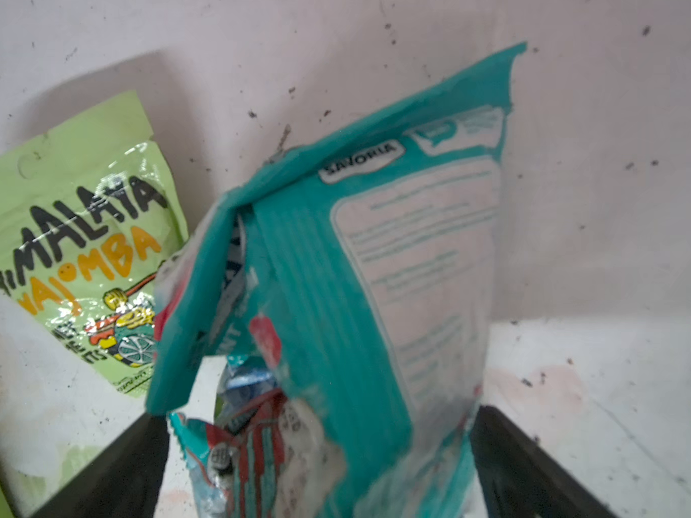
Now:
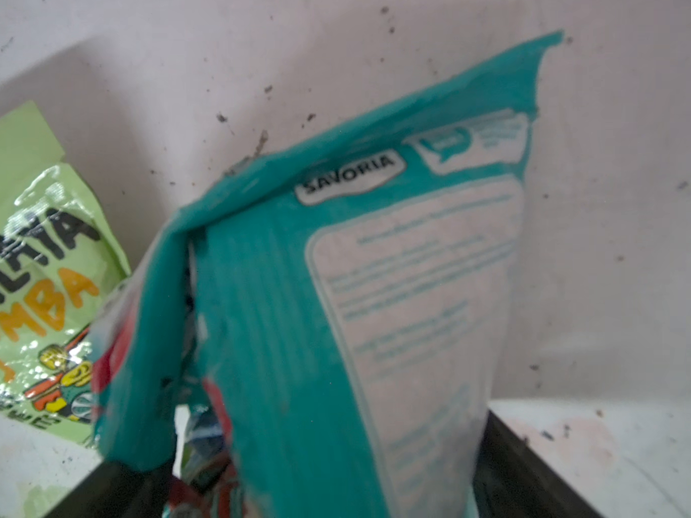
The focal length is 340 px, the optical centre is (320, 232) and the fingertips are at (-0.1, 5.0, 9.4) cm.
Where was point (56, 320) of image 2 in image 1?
[124, 268]
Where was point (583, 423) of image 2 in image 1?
[556, 371]
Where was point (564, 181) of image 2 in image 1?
[535, 163]
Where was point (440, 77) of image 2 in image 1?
[432, 80]
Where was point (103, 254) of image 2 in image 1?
[168, 220]
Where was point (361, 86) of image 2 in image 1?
[368, 87]
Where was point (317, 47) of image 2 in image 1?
[332, 56]
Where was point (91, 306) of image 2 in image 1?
[153, 261]
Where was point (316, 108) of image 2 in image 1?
[332, 106]
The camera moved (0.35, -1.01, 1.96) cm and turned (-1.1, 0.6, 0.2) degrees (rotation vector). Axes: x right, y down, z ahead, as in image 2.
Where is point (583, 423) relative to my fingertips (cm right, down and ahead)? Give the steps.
Match in image 1: (556, 371)
Lens distortion: small
Corrected for the turn = (556, 371) rotated by (1.1, -0.6, -0.2) degrees = (549, 362)
Disparity in y = 362 − 423 = -61 px
Pixels from centre = 362 − 232 = 130 px
Depth = (focal length × move down − pixels from centre × move ahead) / disparity = (340 × (-1.01) − 130 × 1.96) / (-61) = (-343.4 − 254.8) / (-61) = -598.2 / (-61) = 9.8 cm
Right of the camera ≈ 7.6 cm
Down from the camera ≈ 5.1 cm
From the fingertips = (right, down, depth) − fingertips = (7.6, 5.1, 9.8) − (-0.1, 5.0, 9.4) = (7.7, 0.1, 0.4) cm
Would the fingertips close on that exact spot? no
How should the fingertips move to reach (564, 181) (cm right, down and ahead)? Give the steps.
Match in image 1: (535, 163)
Lens distortion: small
Corrected for the turn = (535, 163) rotated by (1.1, -0.6, -0.2) degrees = (531, 156)
Disparity in x = 531 − 564 = -33 px
Pixels from centre = 531 − 320 = 211 px
Depth = (focal length × move right − pixels from centre × move ahead) / disparity = (340 × 0.35 − 211 × 1.96) / (-33) = (119 − 413.56) / (-33) = -294.56 / (-33) = 8.9 cm
Right of the camera = (x − centre x) × depth / focal length = (564 − 320) × 8.9 / 340 = 6.4 cm
Down from the camera = (y − centre y) × depth / focal length = (181 − 232) × 8.9 / 340 = -1.3 cm
From the fingertips = (right, down, depth) − fingertips = (6.4, -1.3, 8.9) − (-0.1, 5.0, 9.4) = (6.5, -6.3, -0.5) cm
Would the fingertips close on that exact spot? no
